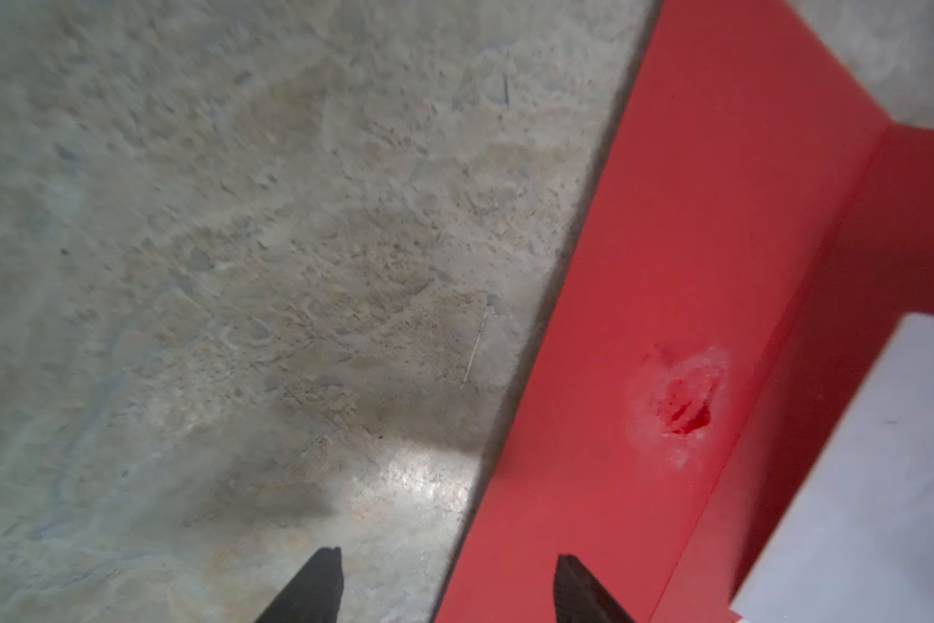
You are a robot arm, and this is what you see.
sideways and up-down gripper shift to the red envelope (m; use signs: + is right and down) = +0.111, -0.065
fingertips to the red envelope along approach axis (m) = 0.067
